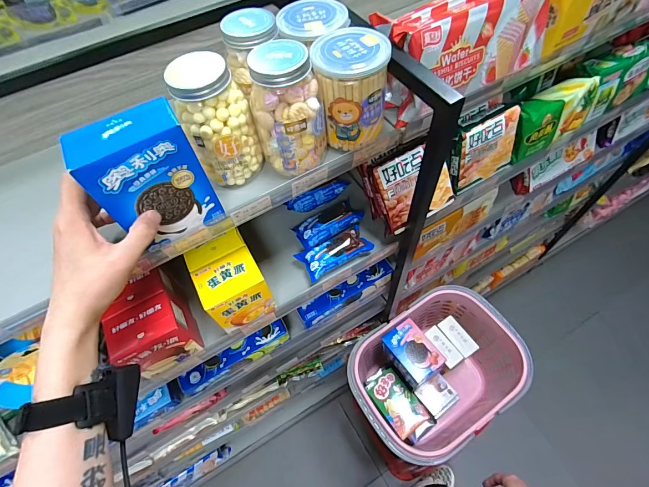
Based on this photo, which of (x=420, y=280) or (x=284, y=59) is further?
(x=420, y=280)

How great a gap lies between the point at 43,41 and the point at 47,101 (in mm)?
191

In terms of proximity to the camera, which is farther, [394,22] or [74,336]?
[394,22]

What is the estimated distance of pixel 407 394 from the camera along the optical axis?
37.09 inches

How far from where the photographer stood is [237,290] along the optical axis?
47.2cm

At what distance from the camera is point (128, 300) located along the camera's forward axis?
47.2 cm

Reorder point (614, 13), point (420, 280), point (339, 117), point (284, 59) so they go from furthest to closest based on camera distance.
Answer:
point (420, 280) → point (614, 13) → point (339, 117) → point (284, 59)

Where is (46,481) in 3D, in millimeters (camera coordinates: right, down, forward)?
(-217, 186, 271)

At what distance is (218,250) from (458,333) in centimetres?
74.0

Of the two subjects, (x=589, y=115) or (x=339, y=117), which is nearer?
(x=339, y=117)

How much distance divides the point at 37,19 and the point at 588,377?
223.0 centimetres

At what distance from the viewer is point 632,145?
1.039m

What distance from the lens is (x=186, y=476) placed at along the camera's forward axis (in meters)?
1.191

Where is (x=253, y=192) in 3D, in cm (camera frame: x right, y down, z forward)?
(-9.1, -6.4, 44.1)

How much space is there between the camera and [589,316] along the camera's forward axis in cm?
170.0

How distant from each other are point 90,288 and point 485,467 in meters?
1.741

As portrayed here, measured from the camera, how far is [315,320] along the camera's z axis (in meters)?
0.700

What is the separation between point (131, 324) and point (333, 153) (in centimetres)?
34.5

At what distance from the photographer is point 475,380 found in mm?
1040

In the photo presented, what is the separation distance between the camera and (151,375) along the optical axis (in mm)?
500

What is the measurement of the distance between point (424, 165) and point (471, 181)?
8.37 inches

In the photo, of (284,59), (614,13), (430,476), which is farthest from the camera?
(430,476)

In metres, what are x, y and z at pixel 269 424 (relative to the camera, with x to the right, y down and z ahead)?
(-0.215, 0.705, 1.356)
